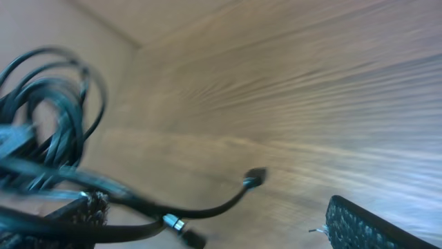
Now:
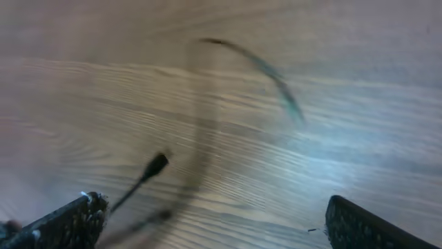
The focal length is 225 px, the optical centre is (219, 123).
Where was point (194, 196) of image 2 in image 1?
out of view
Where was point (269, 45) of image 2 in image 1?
[337, 118]
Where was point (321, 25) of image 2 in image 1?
[392, 96]
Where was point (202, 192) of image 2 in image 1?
out of view
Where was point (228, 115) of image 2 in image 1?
[301, 189]
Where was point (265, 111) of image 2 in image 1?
[341, 186]
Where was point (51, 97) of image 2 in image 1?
[138, 164]
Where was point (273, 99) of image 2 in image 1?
[348, 173]
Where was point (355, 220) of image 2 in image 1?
on the gripper
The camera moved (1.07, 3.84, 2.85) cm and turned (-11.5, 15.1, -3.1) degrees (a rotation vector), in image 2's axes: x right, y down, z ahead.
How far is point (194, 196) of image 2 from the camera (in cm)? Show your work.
In image 1: out of view, so can't triangulate
Depth by eye ≈ 29.3 cm
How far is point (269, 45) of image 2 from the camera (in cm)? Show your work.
In image 1: (337, 118)
Lens distortion: small
Corrected for the turn = (337, 118) rotated by (11.5, -15.1, 3.1) degrees = (272, 79)
Parallax in y = 79 - 45 = 34 px
Pixels from centre = 79 - 123 = -44 px
Depth = (focal length × move down - pixels from centre × move ahead) / parallax = (225 × 3.84 - (-44) × 2.85) / 34 = (864 - (-125.4)) / 34 = 989.4 / 34 = 29.1 cm
